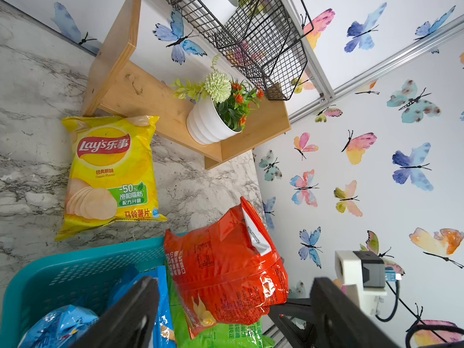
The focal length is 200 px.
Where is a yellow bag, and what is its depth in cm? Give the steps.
Position in the image: (110, 192)
Edges: (102, 117), (110, 222)
Size in the image = √((110 − 102)² + (222 − 117)²) = 105 px
Actual size ≈ 18.5 cm
Distance = focal length × actual size / size in the image = 200 × 18.5 / 105 = 35.2 cm
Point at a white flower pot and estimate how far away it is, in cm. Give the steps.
Position in the image: (208, 130)
Edges: (193, 108), (220, 140)
Size in the image = √((220 − 193)² + (140 − 108)²) = 42 px
Actual size ≈ 10.3 cm
Distance = focal length × actual size / size in the image = 200 × 10.3 / 42 = 49.0 cm
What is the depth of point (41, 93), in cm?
36.9
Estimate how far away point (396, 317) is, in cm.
63.0
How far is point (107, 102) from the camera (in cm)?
38.1
